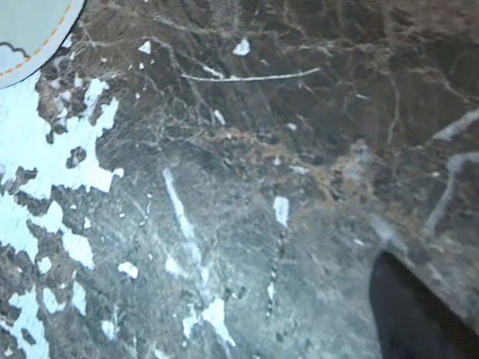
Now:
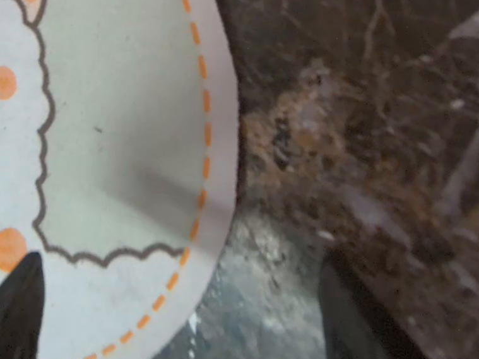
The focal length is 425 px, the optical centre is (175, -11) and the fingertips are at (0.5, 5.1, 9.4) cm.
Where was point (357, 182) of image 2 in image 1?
[379, 212]
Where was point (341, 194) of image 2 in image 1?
[369, 218]
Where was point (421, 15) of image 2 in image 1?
[418, 123]
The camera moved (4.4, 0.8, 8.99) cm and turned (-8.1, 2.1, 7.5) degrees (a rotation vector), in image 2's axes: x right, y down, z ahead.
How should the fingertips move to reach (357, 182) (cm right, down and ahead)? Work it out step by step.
Match in image 1: (379, 212)
Lens distortion: small, but non-square pixels can throw off triangulation
Depth ≈ 9.6 cm
Right of the camera ≈ 4.1 cm
Down from the camera ≈ 4.1 cm
From the fingertips = (right, down, depth) - fingertips = (4.1, 4.1, 9.6) - (0.5, 5.1, 9.4) = (3.6, -1.0, 0.2) cm
Is that point where the fingertips would close? maybe
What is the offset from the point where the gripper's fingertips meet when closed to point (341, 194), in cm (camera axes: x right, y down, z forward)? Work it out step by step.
Match in image 1: (369, 218)
Lens distortion: small, but non-square pixels can throw off triangulation
Depth ≈ 9.7 cm
Right of the camera ≈ 3.8 cm
Down from the camera ≈ 4.4 cm
From the fingertips = (right, down, depth) - fingertips = (3.8, 4.4, 9.7) - (0.5, 5.1, 9.4) = (3.3, -0.7, 0.3) cm
Is that point where the fingertips would close? maybe
